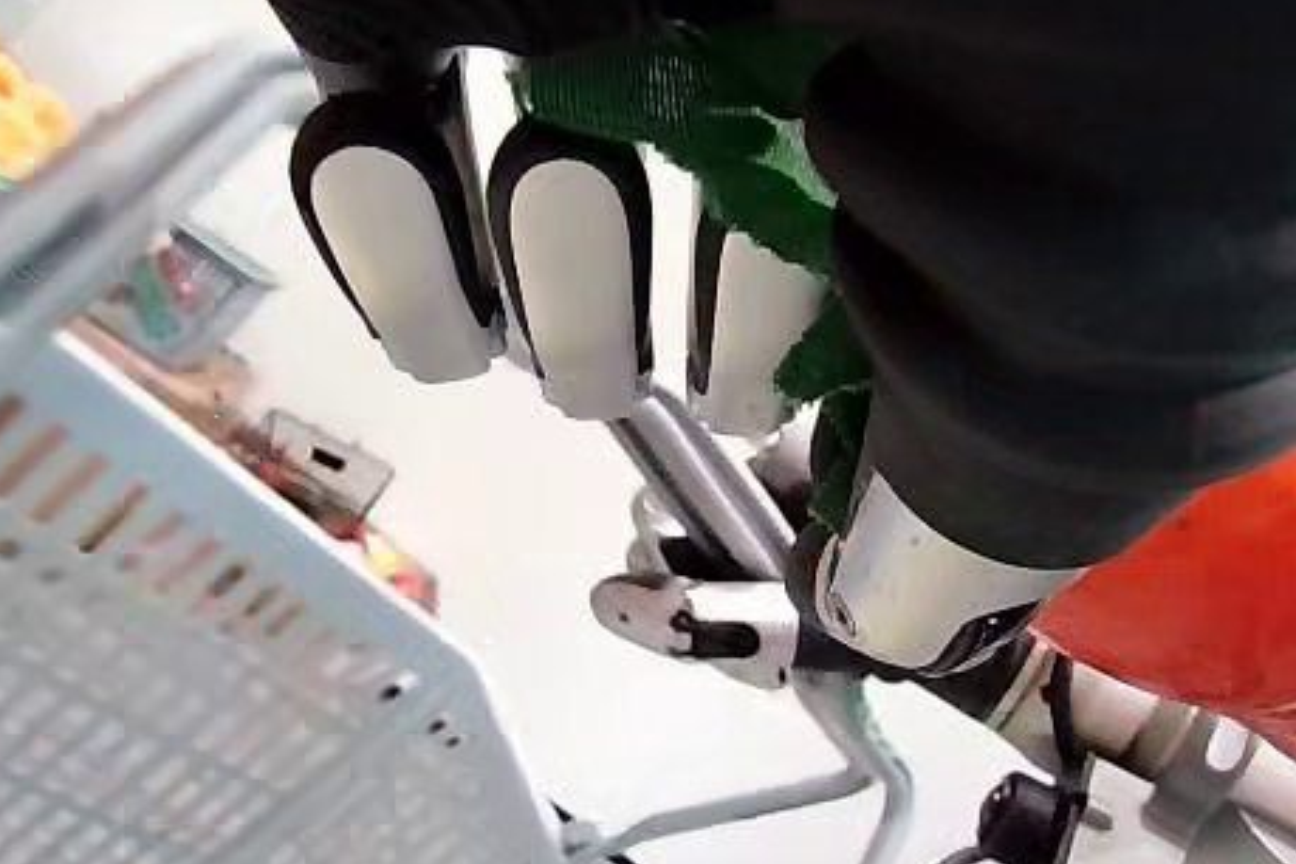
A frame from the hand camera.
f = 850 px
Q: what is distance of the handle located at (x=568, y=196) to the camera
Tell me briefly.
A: 0.099 metres from the camera.
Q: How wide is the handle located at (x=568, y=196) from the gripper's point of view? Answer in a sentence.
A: I'd put it at 0.018 metres.
